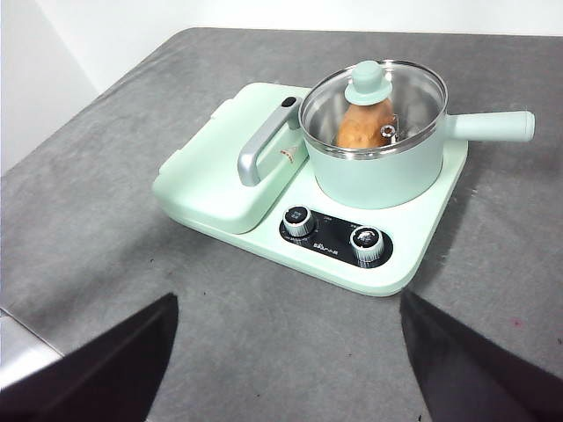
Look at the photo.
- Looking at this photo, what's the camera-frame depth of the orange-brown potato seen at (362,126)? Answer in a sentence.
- Along the camera's viewing axis, the orange-brown potato seen at (362,126) is 424 millimeters out.
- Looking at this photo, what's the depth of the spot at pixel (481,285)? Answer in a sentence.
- Along the camera's viewing axis, the spot at pixel (481,285) is 418 millimeters out.
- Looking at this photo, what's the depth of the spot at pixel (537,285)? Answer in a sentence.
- Along the camera's viewing axis, the spot at pixel (537,285) is 404 millimeters out.
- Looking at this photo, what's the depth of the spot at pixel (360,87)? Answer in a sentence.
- Along the camera's viewing axis, the spot at pixel (360,87) is 405 millimeters out.
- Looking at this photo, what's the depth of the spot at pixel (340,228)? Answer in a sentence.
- Along the camera's viewing axis, the spot at pixel (340,228) is 442 millimeters out.
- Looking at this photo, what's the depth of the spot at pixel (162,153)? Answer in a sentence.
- Along the camera's viewing axis, the spot at pixel (162,153) is 723 millimeters out.
